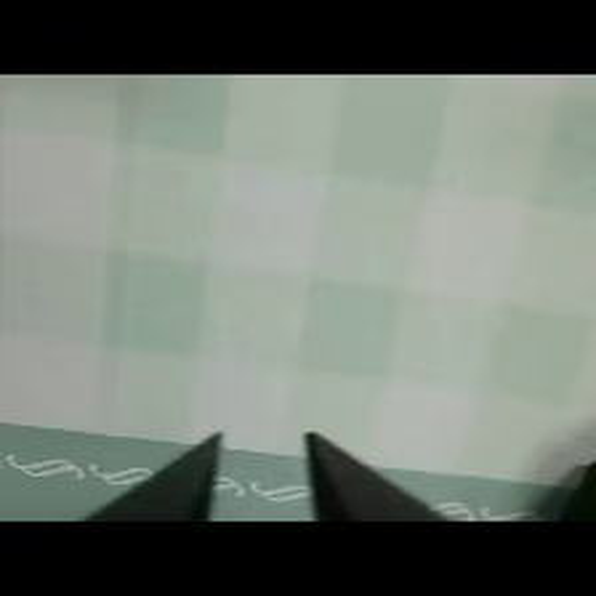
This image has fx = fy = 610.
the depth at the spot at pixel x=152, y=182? 9.5 inches
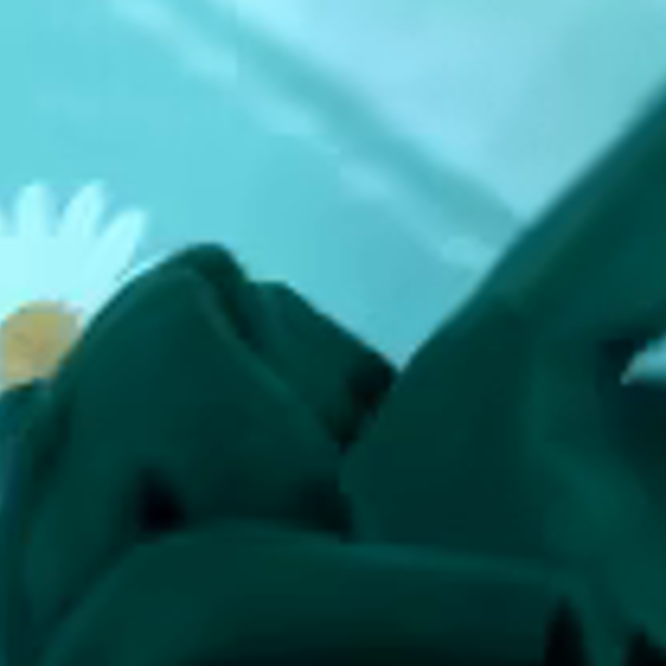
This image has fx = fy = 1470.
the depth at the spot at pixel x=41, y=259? 19.9 inches
